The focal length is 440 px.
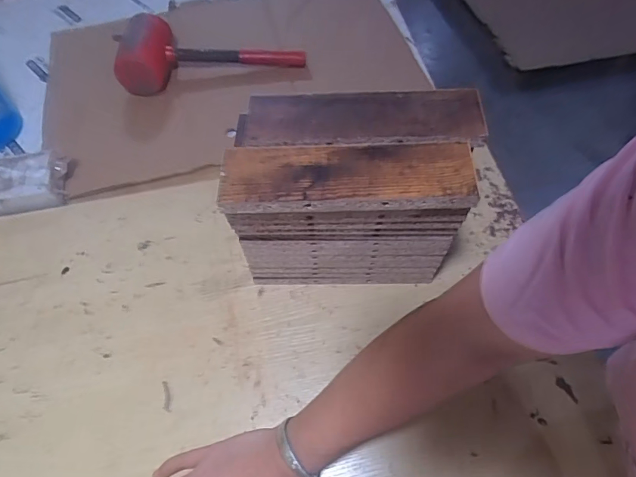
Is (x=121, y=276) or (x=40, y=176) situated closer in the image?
(x=121, y=276)

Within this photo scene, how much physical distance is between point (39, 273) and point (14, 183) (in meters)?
0.148

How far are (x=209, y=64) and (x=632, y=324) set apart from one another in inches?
28.63

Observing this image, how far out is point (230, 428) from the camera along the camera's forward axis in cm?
45.4

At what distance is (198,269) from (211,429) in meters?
0.195

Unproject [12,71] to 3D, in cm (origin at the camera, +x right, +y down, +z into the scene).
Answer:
(-57.2, -31.2, 81.8)

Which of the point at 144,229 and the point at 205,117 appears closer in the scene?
the point at 144,229

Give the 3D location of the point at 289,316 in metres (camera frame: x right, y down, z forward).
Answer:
(-0.034, 0.093, 0.519)

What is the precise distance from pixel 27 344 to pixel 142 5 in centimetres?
76.1

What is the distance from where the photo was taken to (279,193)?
362 millimetres

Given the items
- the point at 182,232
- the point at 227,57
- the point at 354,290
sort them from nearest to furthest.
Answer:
the point at 354,290, the point at 182,232, the point at 227,57

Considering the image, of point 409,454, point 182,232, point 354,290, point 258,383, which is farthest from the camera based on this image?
point 182,232

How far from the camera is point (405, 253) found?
1.522ft

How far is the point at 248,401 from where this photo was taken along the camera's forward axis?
0.469 m

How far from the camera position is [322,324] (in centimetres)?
51.0

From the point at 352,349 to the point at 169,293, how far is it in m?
0.237

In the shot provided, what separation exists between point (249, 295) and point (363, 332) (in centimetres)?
14.6

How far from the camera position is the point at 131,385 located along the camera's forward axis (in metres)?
0.487

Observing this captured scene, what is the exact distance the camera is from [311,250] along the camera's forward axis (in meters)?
0.462

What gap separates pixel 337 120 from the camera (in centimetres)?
39.7

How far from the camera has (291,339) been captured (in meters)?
0.504

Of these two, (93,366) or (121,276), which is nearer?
(93,366)

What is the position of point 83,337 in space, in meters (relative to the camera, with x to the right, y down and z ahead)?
(-0.278, 0.118, 0.516)
